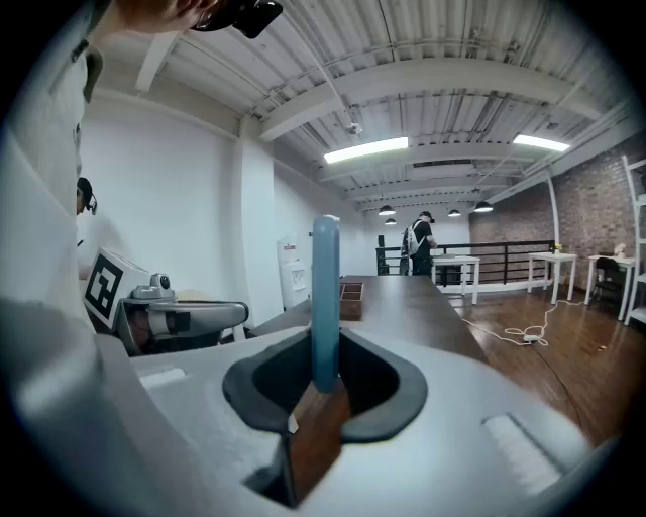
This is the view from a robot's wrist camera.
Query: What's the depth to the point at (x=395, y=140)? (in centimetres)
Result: about 162.9 centimetres
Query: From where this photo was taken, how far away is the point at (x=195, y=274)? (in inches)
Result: about 51.8 inches
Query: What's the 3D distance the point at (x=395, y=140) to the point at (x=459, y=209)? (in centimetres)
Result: about 516.6 centimetres
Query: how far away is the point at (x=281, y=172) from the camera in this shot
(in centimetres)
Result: about 248.2 centimetres
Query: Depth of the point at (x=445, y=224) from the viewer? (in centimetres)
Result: about 491.5 centimetres
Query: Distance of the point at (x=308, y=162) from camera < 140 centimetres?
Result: no
